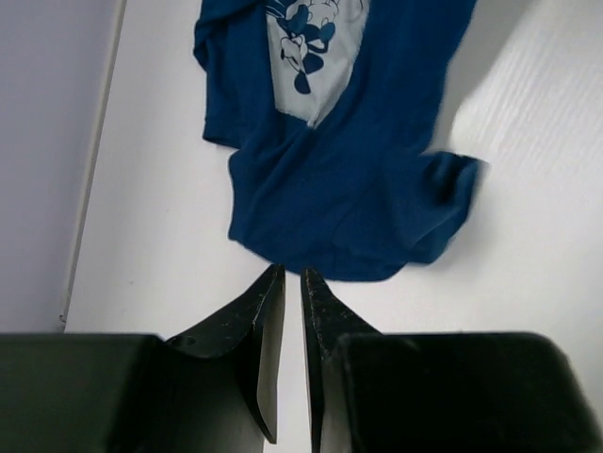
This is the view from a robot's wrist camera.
[INFO] the t-shirt @ x=349, y=189 range from camera: 37.5 cm
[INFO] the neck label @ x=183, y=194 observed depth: Not in view
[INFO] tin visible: NO
[INFO] depth at the spot at x=524, y=73: 30.3 cm
